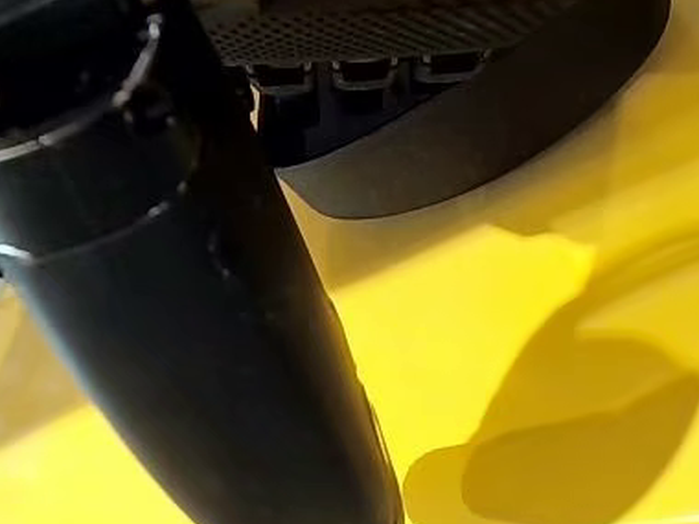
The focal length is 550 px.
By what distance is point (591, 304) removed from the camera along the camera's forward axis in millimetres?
147

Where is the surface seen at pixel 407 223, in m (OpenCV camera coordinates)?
(0.021, -0.015, 0.209)

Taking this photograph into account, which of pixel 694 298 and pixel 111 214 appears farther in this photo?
pixel 694 298

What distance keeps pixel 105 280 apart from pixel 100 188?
1.1 cm

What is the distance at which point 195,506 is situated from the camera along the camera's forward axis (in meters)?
0.079

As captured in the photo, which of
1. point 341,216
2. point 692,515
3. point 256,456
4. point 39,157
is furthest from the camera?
point 341,216

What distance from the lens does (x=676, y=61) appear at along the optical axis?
173mm

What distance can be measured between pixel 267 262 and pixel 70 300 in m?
0.023

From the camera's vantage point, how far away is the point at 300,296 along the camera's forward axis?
0.074 m

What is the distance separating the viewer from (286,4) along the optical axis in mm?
60

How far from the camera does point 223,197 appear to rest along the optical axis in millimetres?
64

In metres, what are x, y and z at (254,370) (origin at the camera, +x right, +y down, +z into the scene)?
(-0.012, 0.013, 0.069)

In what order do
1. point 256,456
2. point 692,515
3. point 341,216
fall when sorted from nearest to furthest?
1. point 256,456
2. point 692,515
3. point 341,216

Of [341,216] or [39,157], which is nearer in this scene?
[39,157]

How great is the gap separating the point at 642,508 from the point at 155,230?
11.1 centimetres

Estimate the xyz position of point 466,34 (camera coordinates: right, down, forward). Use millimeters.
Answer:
(14, -28, 70)

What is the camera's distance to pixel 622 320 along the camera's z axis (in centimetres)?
14.0

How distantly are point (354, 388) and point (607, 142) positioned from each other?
0.128 metres

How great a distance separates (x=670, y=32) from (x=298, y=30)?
0.160 metres

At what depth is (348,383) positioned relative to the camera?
0.082 m

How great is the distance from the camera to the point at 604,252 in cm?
15.3

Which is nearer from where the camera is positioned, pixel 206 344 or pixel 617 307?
pixel 206 344

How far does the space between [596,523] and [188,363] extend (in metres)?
0.097
